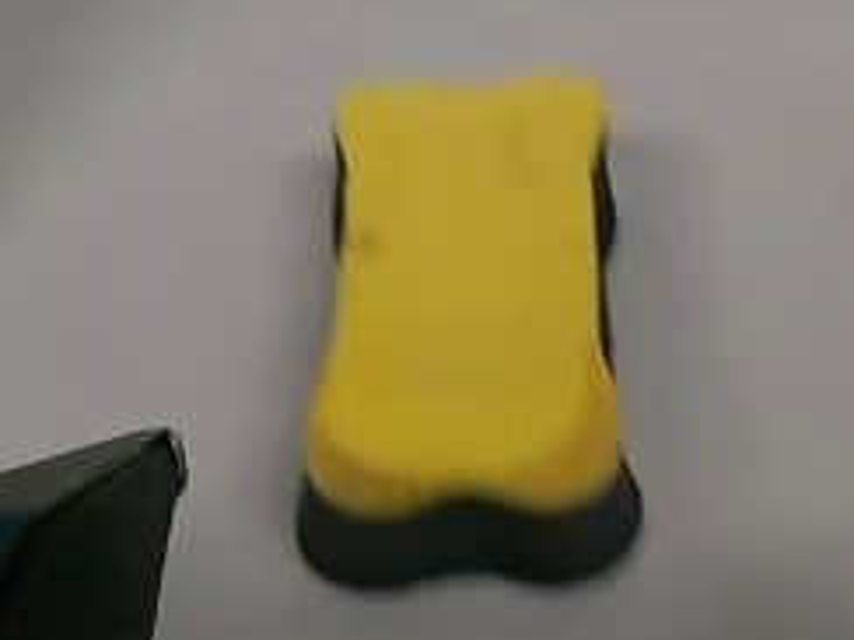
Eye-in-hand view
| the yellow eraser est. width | 2.9 cm |
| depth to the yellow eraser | 14.3 cm |
